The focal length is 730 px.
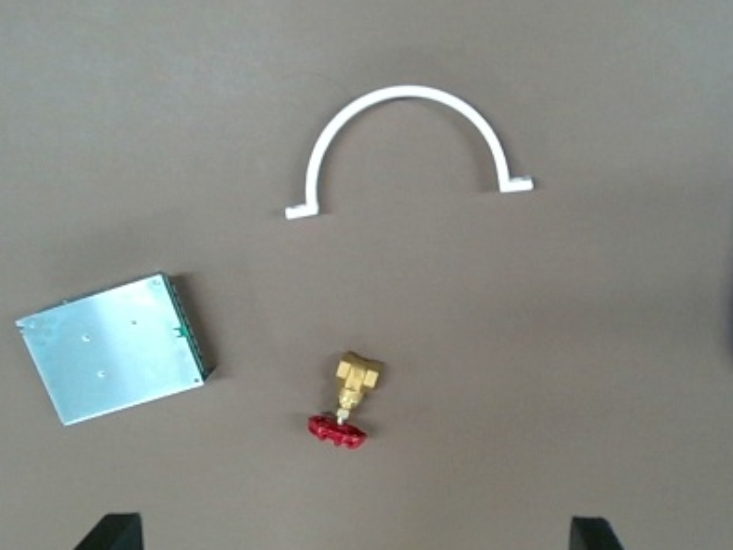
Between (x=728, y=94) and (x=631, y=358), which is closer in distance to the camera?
(x=728, y=94)

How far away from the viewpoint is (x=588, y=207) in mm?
592

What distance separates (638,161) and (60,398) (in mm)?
518

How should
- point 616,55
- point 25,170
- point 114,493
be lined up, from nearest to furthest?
point 616,55
point 25,170
point 114,493

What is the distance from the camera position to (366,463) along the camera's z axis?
0.65 m

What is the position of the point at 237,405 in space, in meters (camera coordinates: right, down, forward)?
(-0.114, 0.116, 0.648)

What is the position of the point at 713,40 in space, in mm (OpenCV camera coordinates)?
(274, -186, 558)

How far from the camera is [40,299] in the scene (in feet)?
2.09

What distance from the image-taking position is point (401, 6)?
0.56 metres

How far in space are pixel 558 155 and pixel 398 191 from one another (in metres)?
0.13

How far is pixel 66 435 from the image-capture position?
0.66 metres

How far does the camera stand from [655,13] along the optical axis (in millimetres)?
556

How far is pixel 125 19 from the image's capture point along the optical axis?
580mm

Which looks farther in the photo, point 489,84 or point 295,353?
point 295,353

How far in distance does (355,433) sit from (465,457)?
0.11 meters

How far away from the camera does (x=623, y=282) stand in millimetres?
605

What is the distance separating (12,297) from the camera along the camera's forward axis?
63.7cm

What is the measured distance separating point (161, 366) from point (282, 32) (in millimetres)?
287

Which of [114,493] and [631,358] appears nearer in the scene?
[631,358]

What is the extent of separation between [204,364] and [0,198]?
0.717 feet

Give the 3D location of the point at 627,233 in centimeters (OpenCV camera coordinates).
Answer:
(21.9, -3.4, 59.5)

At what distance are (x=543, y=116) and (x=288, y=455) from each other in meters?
0.37

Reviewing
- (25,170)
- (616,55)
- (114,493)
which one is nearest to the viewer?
(616,55)
